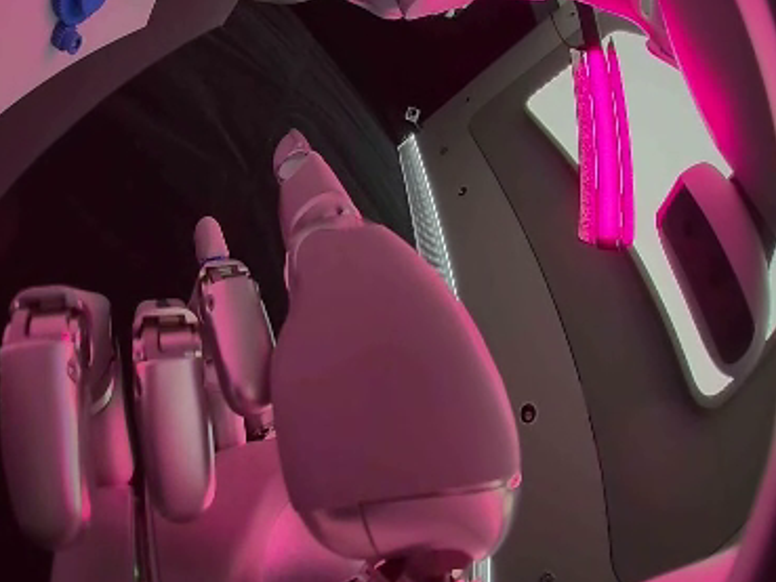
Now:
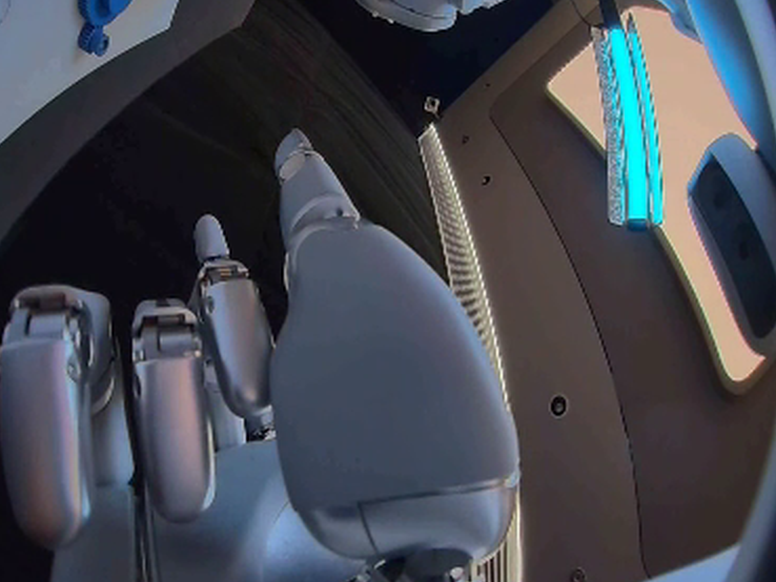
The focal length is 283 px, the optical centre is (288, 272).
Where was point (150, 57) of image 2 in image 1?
[126, 55]
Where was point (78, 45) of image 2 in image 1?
[51, 43]
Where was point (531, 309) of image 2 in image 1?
[503, 320]
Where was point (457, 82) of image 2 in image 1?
[438, 94]
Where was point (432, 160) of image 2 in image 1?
[410, 170]
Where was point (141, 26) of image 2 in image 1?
[116, 24]
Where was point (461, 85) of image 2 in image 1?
[442, 97]
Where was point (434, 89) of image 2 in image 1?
[415, 99]
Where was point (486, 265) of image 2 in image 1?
[461, 276]
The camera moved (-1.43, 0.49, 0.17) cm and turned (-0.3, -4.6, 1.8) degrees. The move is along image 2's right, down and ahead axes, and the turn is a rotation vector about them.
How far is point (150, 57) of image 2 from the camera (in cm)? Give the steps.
Match in image 1: (126, 55)
Lens distortion: too large to triangulate
Estimated depth ≈ 32.5 cm
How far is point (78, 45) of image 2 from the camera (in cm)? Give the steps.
Match in image 1: (51, 43)
Lens distortion: too large to triangulate
Estimated depth ≈ 16.6 cm
